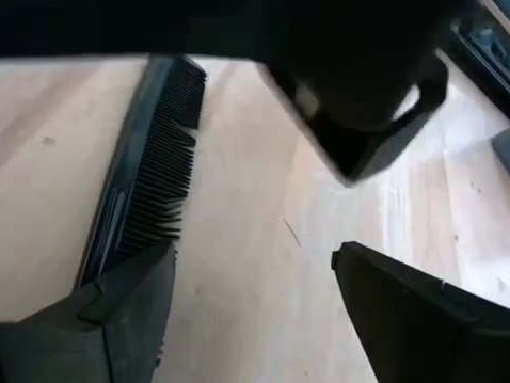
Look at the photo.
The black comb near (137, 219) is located 3.8 centimeters from the end effector's fingertips.
